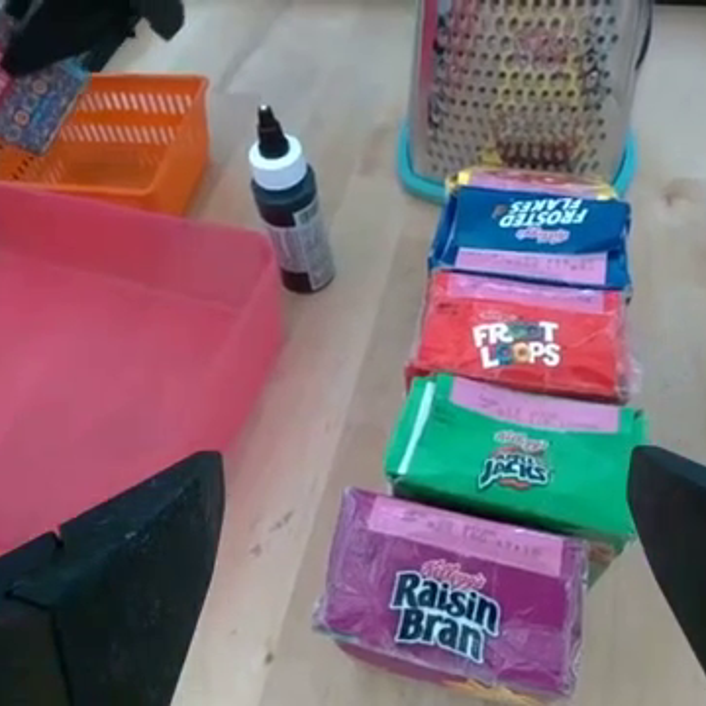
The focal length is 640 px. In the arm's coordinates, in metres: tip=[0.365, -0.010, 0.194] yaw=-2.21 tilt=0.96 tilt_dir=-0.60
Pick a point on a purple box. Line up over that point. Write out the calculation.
Purple box: pixel (452, 612)
Where the gripper would land: (420, 591)
Gap right in the picture: about 0.008 m
Gap up in the picture: about -0.005 m
Picture right, in the arm's axes = (cos(yaw), sin(yaw)) = (cos(-2.21), sin(-2.21)) = (-0.597, -0.803)
Picture up, in the arm's axes = (-sin(yaw), cos(yaw)) = (0.803, -0.597)
Move = gap right * picture right + gap up * picture up = 0.008 * (-0.597, -0.803) + (-0.005) * (0.803, -0.597) = (-0.009, -0.003) m
Target = tip + move = (0.365, -0.010) + (-0.009, -0.003) = (0.356, -0.013) m
Distance to move = sqrt((-0.009)^2 + (-0.003)^2) = 0.009 m
Lined up before moving (within 0.02 m)? 0.009 < 0.02, so yes
